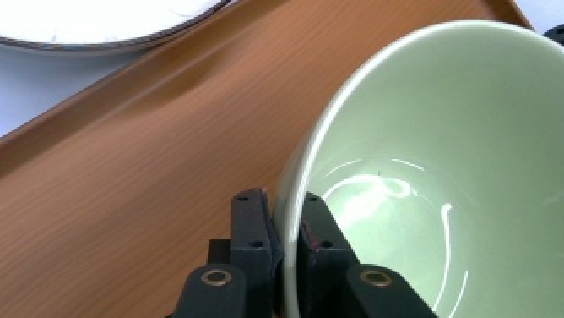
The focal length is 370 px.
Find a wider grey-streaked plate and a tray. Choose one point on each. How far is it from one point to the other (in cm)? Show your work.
Wider grey-streaked plate: at (86, 26), depth ~ 14.6 cm
Tray: at (48, 241), depth ~ 13.5 cm
Difference in the image plane ~ 8.6 cm
Depth difference = 14.6 - 13.5 = 1.1 cm
Straight-line distance = sqrt(difference in the image plane**2 + depth difference**2) = sqrt(8.6**2 + 1.1**2) = 8.7 cm
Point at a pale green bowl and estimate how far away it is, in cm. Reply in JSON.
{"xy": [444, 156], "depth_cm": 16.6}
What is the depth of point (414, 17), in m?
0.213
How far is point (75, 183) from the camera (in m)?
0.141
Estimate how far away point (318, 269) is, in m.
0.078
